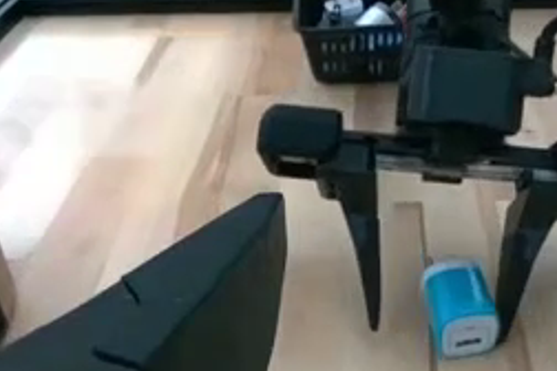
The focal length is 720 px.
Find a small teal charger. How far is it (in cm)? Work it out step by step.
Pixel: (463, 310)
Endpoints: (450, 261), (471, 354)
Apparent span = √((471 - 450)² + (354 - 261)²) = 95 px
True span ≈ 4.2 cm
Depth = focal length × true span / apparent span = 720 × 4.2 / 95 = 31.8 cm
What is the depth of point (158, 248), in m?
0.398
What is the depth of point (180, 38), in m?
0.625
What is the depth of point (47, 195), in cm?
43.9
